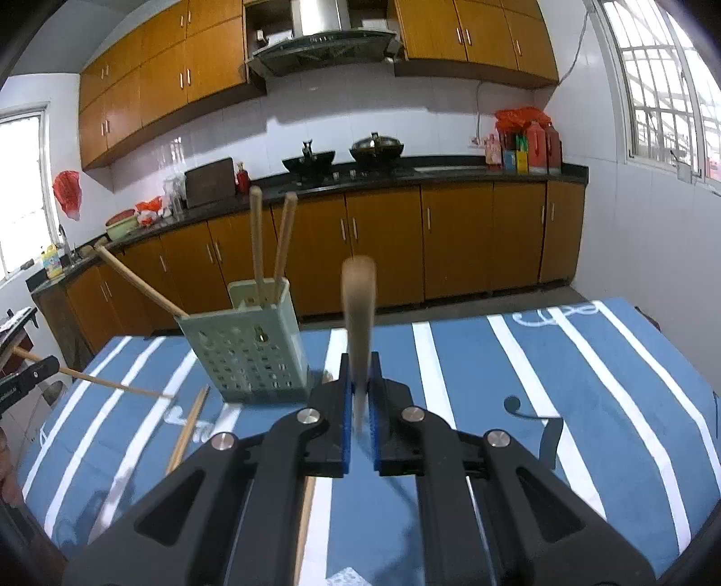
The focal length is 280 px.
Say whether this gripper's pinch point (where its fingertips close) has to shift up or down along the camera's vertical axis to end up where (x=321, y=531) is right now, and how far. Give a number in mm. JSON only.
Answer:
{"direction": "down", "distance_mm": 174}

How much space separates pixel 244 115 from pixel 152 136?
79.0 cm

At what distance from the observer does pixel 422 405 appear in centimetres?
30.2

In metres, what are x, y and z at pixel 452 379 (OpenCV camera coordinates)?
(0.121, 0.110, 0.332)

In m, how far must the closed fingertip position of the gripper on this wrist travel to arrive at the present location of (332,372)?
0.253

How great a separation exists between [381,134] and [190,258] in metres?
1.448

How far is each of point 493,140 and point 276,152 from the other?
1.518 meters

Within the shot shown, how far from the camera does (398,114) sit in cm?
157.6

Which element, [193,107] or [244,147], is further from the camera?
[244,147]

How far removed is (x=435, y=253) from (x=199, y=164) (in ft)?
5.849

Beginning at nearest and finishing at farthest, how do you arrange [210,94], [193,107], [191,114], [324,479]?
[324,479] → [210,94] → [193,107] → [191,114]

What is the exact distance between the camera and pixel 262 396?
0.321m

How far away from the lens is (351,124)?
5.270 ft

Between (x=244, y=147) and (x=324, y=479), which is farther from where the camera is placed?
(x=244, y=147)

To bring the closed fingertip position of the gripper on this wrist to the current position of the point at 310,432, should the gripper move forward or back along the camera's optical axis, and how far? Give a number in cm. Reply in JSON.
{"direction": "back", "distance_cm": 5.7}

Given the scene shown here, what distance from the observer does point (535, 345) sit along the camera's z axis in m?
0.358

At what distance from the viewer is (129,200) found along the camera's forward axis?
66.68 inches

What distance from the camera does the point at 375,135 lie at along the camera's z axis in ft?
4.563

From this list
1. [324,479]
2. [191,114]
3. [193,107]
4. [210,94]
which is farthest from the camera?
[191,114]

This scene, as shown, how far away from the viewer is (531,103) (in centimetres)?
146.9

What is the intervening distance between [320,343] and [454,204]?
1.192m

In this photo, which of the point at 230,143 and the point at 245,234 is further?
the point at 230,143

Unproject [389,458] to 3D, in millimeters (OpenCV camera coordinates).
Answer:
(8, 45, 65)

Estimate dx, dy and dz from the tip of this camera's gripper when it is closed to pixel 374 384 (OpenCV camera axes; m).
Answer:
(0.005, -0.003, -0.031)

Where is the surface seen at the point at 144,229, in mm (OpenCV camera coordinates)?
(-1496, -452, 1464)

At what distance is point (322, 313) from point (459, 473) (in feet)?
5.178

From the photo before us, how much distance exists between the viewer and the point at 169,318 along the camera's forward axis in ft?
5.209
